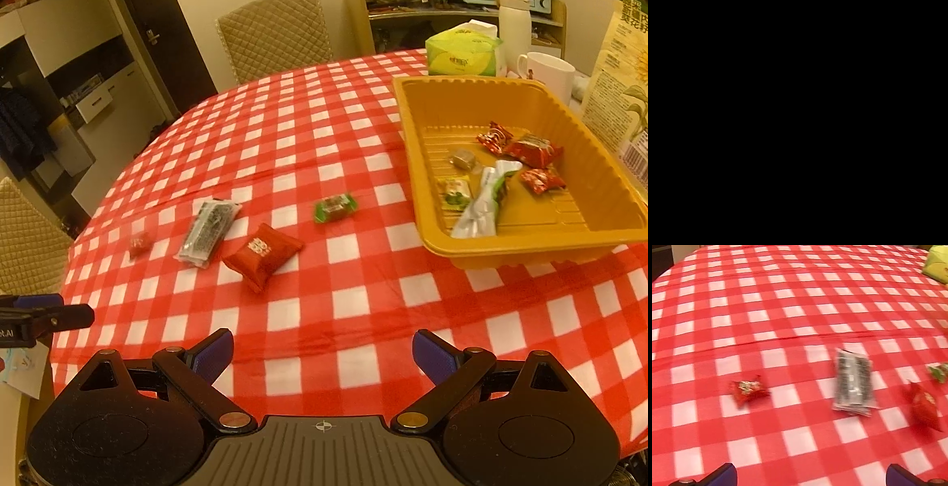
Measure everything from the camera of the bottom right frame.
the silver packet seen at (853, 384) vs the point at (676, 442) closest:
The point at (676, 442).
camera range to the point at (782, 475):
22.2cm.
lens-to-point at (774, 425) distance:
25.9cm.
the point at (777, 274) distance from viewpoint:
48.8cm.
